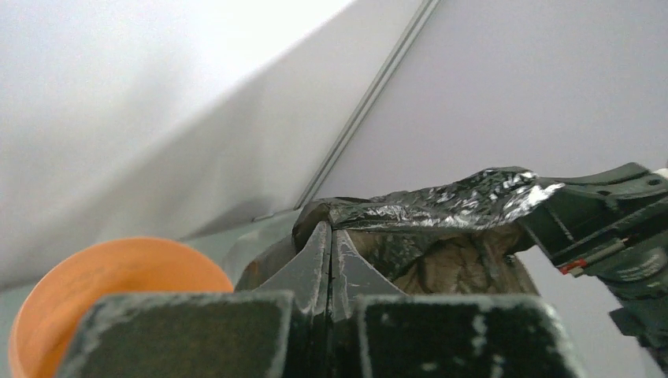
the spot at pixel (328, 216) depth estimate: 152 millimeters
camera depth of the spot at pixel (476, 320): 32 millimeters
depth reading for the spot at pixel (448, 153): 845 millimeters
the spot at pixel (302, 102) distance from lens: 777 millimeters
